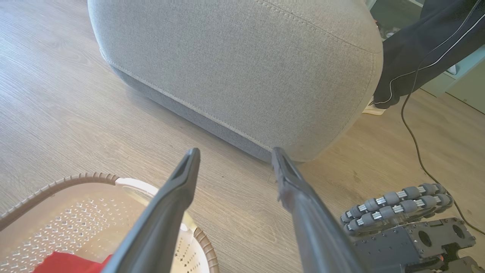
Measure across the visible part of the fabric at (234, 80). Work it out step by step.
Physical size ≈ 45.9 cm
Edges: (138, 80), (377, 80)
Size in the image = 377 − 138 = 239 px
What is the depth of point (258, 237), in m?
0.38
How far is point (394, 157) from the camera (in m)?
0.71
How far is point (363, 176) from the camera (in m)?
0.59
